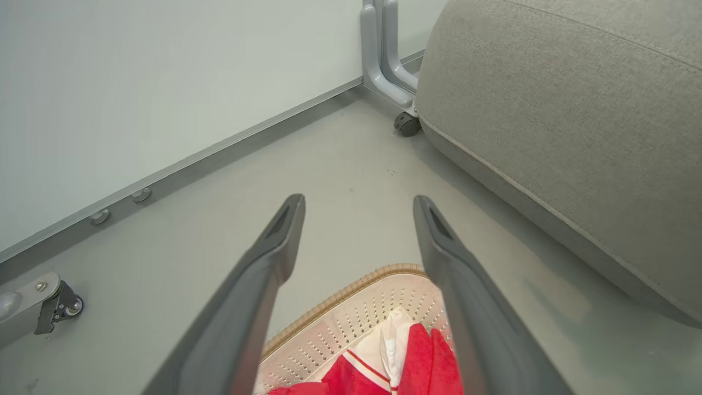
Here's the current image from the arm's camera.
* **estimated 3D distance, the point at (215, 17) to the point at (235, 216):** 33.7 centimetres
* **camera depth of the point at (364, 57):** 62.7 centimetres
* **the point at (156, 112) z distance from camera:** 43.5 centimetres
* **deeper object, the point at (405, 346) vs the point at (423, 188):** The point at (423, 188)
